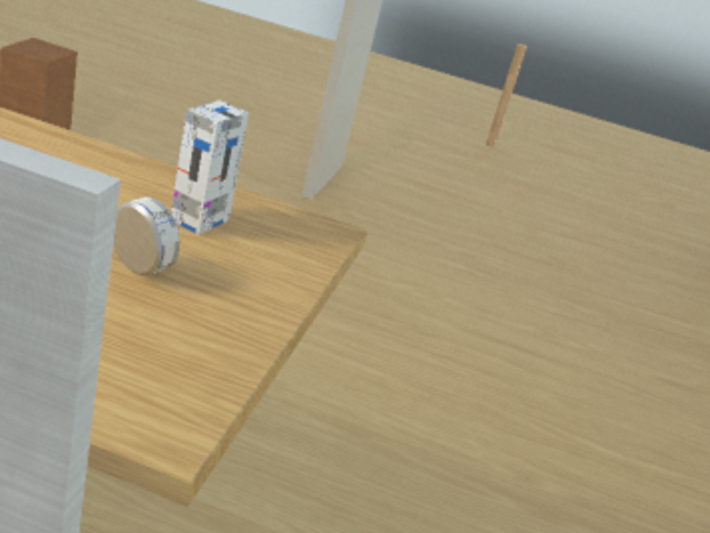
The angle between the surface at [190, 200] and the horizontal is 90°.
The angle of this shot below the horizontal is 27°.
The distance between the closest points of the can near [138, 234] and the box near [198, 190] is 9.8 centimeters.
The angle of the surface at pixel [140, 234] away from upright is 0°.
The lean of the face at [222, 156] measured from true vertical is 1°.
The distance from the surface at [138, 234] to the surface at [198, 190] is 14.1 centimeters.
